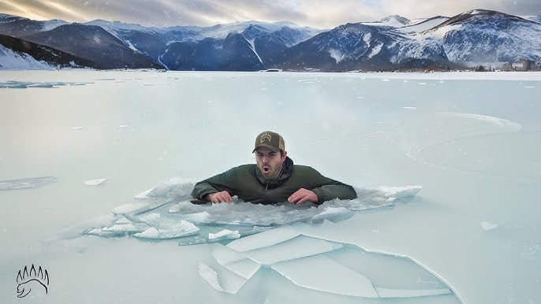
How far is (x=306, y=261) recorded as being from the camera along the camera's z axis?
316cm

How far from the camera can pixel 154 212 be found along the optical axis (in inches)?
175

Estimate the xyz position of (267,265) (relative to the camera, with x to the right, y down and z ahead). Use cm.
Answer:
(-2, 79, 303)

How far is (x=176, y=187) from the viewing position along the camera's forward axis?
5293mm

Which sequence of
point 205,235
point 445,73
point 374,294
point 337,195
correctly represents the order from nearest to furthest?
point 374,294 → point 205,235 → point 337,195 → point 445,73

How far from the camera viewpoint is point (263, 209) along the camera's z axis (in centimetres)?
441

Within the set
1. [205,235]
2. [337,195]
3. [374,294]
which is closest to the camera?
[374,294]

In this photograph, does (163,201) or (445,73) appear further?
(445,73)

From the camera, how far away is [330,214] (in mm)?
4273

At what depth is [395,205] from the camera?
4.72 m

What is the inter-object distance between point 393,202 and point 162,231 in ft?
8.22

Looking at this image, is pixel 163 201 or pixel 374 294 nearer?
pixel 374 294

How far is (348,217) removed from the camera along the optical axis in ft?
14.1

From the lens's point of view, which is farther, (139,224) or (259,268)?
(139,224)

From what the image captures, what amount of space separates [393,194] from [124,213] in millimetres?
2902

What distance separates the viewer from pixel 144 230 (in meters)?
3.83

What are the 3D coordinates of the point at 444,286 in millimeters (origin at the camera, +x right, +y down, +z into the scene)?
(1133, 876, 2834)

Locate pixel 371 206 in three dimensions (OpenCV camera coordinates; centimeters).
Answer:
(106, 57, 455)

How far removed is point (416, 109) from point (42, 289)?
14359mm

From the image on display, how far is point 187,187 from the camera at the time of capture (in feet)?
17.3

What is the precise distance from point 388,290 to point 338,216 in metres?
1.60

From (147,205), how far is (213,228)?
39.3 inches

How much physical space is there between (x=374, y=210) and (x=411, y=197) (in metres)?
0.71
